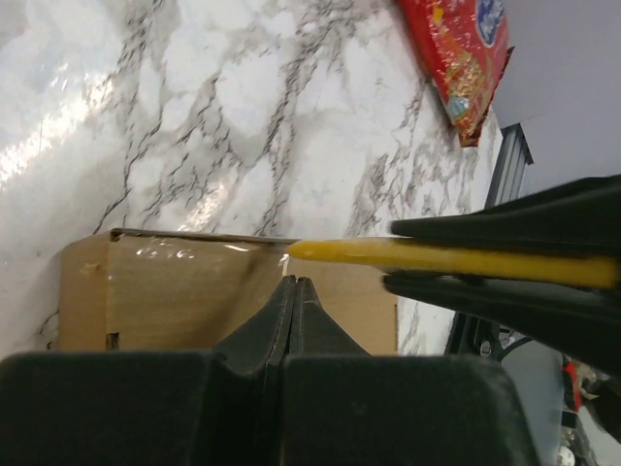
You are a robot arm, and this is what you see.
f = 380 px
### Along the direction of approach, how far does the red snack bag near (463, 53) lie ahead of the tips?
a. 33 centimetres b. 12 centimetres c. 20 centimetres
a

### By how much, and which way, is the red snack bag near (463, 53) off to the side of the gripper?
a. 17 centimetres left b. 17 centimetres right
b

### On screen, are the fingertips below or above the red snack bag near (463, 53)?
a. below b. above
a

